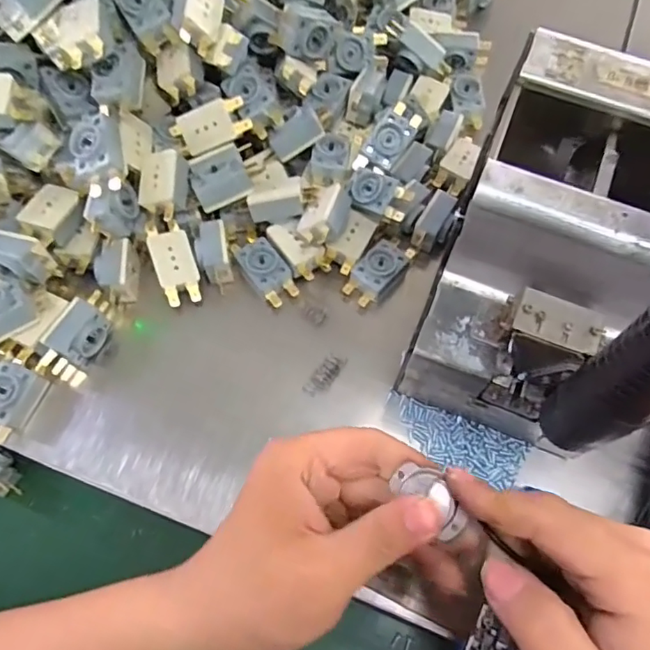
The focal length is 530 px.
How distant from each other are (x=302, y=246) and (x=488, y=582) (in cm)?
25.2

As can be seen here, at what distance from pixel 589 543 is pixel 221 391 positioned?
0.806 ft

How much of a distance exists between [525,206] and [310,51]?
22.8 cm

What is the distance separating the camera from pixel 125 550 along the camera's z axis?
1.123 feet

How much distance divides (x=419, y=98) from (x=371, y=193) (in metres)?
0.103

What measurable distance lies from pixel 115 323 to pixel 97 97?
5.93 inches

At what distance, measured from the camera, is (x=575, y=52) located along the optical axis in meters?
0.287

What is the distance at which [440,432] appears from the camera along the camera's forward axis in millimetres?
344

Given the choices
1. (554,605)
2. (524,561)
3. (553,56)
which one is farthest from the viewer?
(553,56)

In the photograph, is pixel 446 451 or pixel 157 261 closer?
pixel 446 451

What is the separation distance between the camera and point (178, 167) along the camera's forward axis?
1.241 ft

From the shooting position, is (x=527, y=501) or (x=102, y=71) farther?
(x=102, y=71)

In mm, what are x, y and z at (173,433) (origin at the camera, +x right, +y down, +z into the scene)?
(-98, 71, 348)

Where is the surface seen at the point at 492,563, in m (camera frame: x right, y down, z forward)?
(0.064, 0.091, 0.196)

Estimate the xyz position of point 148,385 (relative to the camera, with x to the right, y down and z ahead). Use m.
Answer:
(-0.119, 0.042, 0.366)

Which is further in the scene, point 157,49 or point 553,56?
point 157,49

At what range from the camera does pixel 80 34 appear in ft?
1.135

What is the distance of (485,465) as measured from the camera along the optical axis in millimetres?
333

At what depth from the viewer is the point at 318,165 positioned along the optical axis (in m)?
0.389

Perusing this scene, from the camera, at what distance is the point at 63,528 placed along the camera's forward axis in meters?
0.348

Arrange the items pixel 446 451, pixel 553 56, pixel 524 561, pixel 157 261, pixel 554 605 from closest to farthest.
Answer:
pixel 554 605 → pixel 524 561 → pixel 553 56 → pixel 446 451 → pixel 157 261

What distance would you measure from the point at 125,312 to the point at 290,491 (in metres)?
0.224

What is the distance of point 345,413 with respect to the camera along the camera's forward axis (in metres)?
0.350
